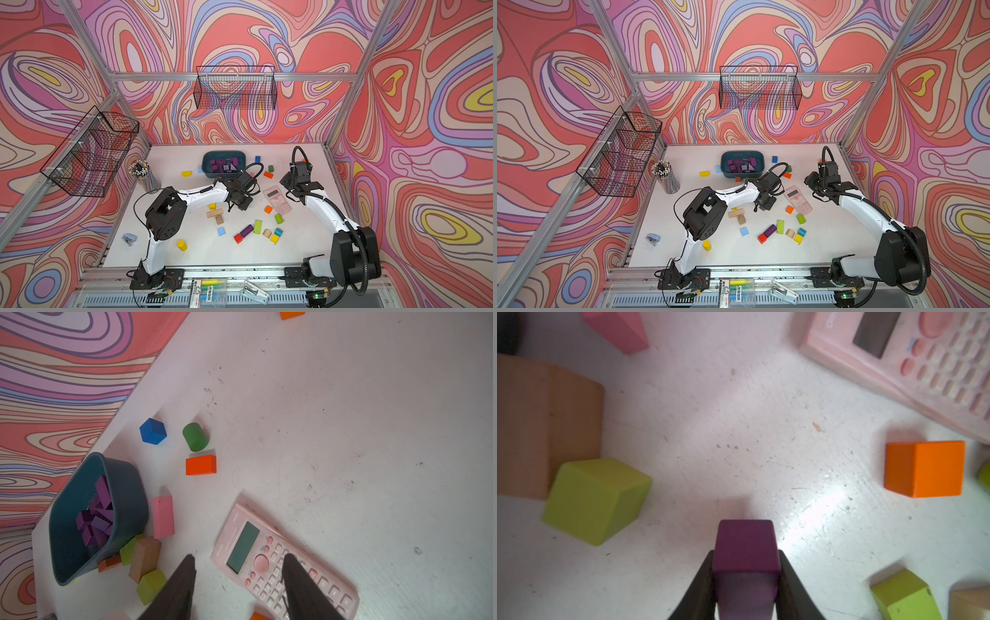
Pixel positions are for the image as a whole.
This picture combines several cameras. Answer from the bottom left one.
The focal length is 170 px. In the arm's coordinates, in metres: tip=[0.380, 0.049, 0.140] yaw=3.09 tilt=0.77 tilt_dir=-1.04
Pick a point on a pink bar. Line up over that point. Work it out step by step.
Pink bar: pixel (162, 517)
Spot straight below the gripper: (289, 526)
Error right in the image ≈ -0.196 m
Error up in the image ≈ 0.001 m
Image right, in the arm's axes = (cos(yaw), sin(yaw)) = (cos(3.09), sin(3.09)) = (-0.999, 0.052)
Image up, in the arm's axes = (-sin(yaw), cos(yaw)) = (-0.052, -0.999)
Move = error right * image right + error up * image up = -0.196 * (-0.999, 0.052) + 0.001 * (-0.052, -0.999) = (0.196, -0.011) m
Goal = tip + move = (0.380, 0.049) + (0.196, -0.011) = (0.576, 0.038) m
Distance to move = sqrt(0.196^2 + (-0.011)^2) = 0.196 m
Lined up before the move (within 0.02 m)? 0.196 >= 0.02, so no
